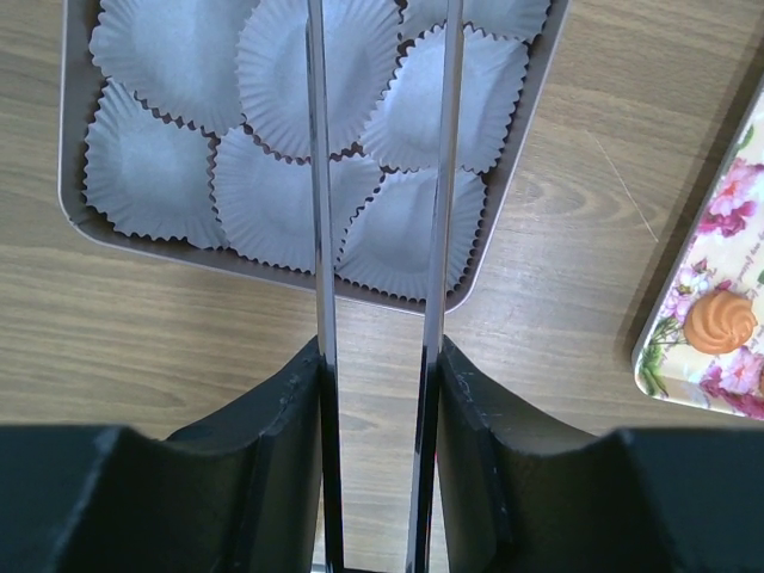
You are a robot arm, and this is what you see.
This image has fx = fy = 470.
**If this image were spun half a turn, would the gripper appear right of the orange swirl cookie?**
yes

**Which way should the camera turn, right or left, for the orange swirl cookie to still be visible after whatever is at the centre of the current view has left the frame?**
right

